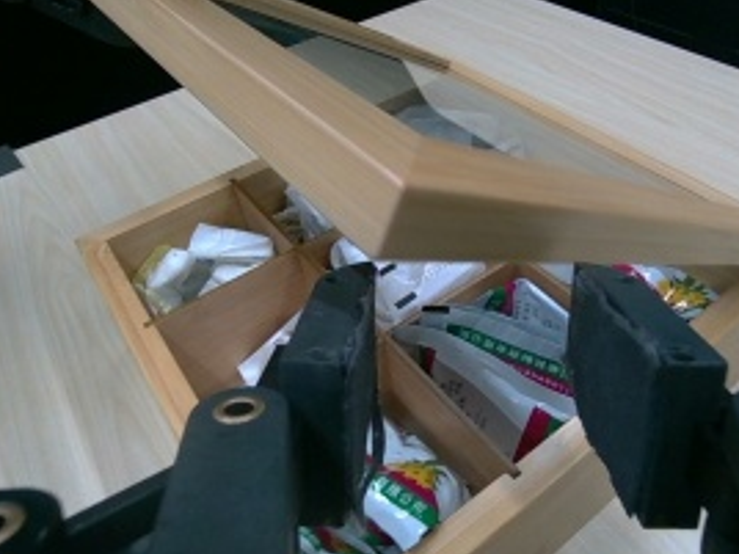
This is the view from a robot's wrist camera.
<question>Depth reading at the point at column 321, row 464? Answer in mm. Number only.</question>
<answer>74</answer>
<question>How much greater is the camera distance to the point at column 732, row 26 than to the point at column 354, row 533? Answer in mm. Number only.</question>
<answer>1323</answer>
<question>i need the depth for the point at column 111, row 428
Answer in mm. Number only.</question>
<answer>308</answer>
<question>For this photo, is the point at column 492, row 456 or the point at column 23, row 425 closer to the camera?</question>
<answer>point at column 492, row 456</answer>
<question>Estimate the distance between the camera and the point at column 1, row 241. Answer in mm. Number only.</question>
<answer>433</answer>
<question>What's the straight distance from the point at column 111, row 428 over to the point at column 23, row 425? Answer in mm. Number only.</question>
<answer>48</answer>
